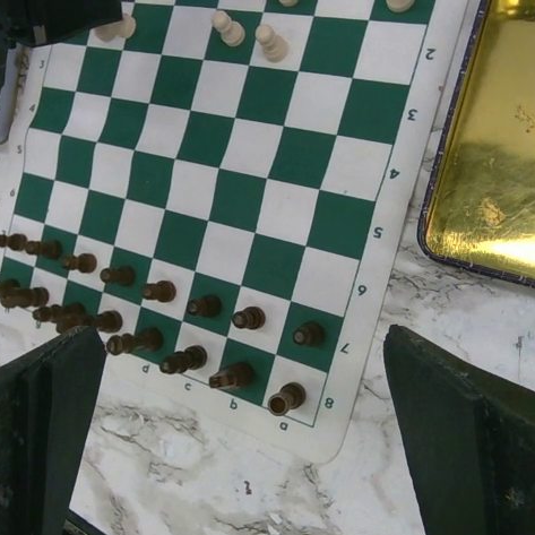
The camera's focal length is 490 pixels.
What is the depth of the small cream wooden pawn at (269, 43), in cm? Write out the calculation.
Physical size ~ 2.4 cm
Opposite edges: (256, 30), (283, 57)
Size in the image = sqrt((283 - 256)**2 + (57 - 30)**2) = 38 px
Depth = focal length * physical size / size in the image = 490 * 2.4 / 38 = 30.9 cm
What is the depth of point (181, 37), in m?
0.359
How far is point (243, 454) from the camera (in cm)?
33.5
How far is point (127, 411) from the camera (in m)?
0.372
